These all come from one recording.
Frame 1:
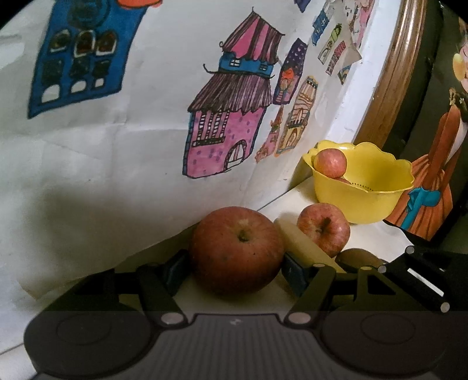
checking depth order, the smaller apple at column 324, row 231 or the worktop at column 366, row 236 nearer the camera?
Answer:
The smaller apple
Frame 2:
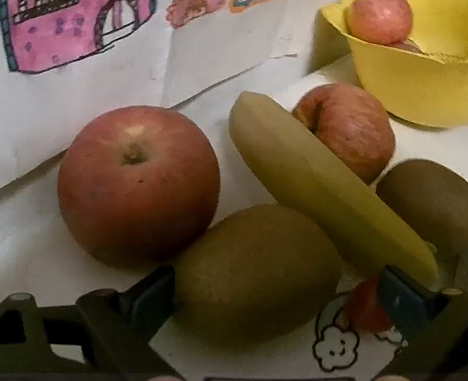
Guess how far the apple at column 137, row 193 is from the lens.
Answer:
0.136 metres
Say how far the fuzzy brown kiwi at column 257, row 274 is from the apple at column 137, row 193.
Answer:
0.051 metres
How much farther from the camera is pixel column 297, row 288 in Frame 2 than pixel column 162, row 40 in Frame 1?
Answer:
0.070 metres
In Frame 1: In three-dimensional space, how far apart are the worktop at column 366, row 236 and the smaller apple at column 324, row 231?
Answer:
0.202 metres
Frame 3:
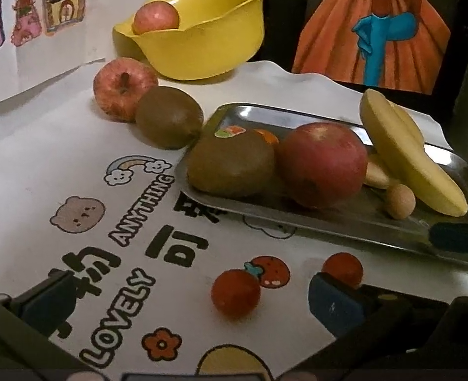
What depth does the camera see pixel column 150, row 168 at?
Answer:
0.284 metres
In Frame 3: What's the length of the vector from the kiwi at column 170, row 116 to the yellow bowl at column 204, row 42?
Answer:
0.158 metres
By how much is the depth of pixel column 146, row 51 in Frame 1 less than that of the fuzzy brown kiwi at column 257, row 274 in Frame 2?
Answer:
0.071 metres
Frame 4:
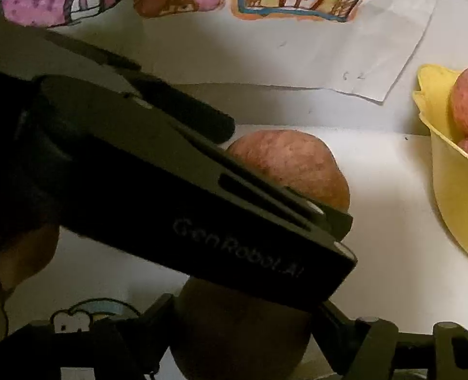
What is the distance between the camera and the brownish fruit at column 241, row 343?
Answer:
0.106 metres
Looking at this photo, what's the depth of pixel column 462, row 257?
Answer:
0.214 metres
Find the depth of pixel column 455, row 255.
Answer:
0.215 metres
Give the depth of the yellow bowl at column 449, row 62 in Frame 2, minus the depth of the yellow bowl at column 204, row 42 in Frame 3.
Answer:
-0.169 metres
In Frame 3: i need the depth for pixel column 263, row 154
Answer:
0.252 metres
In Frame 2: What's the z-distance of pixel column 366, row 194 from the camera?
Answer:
0.164 metres
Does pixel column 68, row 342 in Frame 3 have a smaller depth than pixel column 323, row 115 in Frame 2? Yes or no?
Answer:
Yes
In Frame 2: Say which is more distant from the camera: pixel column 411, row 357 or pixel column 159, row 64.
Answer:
Pixel column 159, row 64
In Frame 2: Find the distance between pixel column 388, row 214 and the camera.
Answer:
0.165 metres
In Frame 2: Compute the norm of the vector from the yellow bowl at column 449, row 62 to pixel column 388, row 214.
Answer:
0.150 metres
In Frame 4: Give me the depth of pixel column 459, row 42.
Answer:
0.226 metres
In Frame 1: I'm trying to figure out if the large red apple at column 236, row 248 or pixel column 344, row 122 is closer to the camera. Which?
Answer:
The large red apple at column 236, row 248
